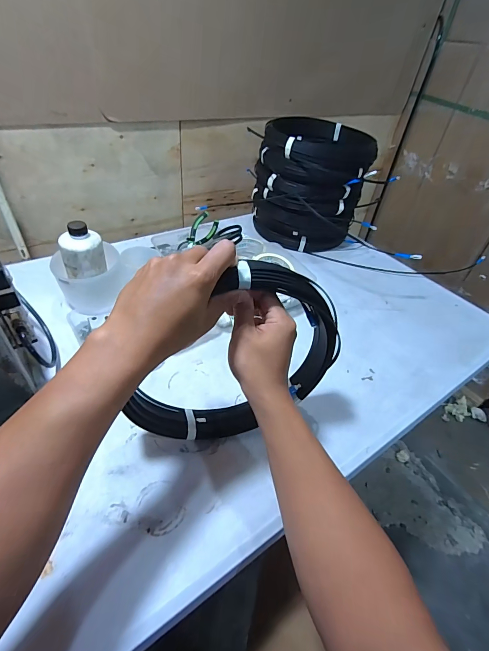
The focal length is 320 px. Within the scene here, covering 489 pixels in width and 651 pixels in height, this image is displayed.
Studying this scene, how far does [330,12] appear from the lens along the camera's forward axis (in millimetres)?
860

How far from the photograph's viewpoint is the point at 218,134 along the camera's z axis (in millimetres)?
937

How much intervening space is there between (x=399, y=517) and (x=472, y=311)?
0.753 metres

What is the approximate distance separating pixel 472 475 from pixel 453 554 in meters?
0.314

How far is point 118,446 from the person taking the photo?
18.00 inches

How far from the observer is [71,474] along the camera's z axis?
23.7cm

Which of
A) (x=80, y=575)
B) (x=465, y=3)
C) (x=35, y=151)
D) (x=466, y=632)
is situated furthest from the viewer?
(x=465, y=3)

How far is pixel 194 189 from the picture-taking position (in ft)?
3.325

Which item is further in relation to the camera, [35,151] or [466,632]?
[466,632]

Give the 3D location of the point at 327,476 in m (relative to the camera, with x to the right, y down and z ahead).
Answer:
(0.079, 0.145, 0.310)

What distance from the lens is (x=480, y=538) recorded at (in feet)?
3.461

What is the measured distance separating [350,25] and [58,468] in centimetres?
119.3

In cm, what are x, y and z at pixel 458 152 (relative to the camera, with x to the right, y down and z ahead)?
(77.7, -62.7, 117.7)

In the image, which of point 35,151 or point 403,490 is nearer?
point 35,151

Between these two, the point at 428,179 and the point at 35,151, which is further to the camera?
the point at 428,179

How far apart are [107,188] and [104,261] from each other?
357mm

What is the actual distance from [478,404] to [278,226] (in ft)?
3.970

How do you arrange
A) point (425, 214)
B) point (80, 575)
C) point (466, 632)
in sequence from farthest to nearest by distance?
point (425, 214) → point (466, 632) → point (80, 575)

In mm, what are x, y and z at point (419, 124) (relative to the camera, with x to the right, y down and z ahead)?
(677, -780, 1257)

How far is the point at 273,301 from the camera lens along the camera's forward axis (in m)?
0.363

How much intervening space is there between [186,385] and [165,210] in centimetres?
65.6

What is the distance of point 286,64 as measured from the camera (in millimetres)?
939

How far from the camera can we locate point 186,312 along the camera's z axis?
28.1 cm
